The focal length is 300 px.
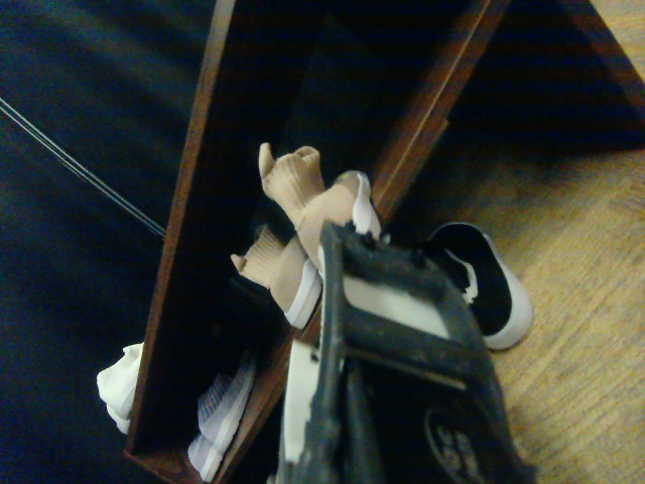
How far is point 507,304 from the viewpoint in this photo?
0.586 feet

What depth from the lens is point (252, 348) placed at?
15.14 inches

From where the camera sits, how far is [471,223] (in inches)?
9.87

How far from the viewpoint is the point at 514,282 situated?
18.5 cm

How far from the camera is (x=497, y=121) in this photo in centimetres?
24.8

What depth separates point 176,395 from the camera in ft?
1.180

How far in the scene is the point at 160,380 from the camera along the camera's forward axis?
1.021 feet
